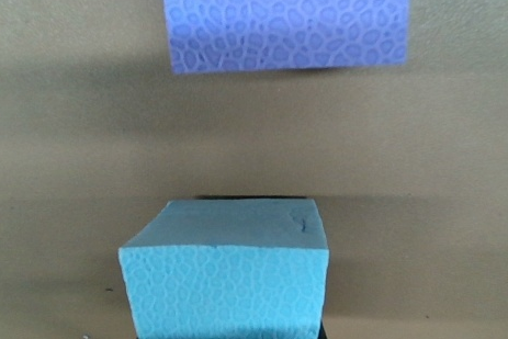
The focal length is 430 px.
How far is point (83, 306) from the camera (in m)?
0.218
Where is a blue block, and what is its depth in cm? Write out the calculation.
Position in the image: (224, 275)
Edges: (133, 315), (320, 315)
Apparent span = 320 - 133 = 187 px
Physical span ≈ 5.6 cm
Depth = focal length * physical span / apparent span = 430 * 5.6 / 187 = 12.9 cm
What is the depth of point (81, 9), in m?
0.170
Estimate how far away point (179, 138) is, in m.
0.183
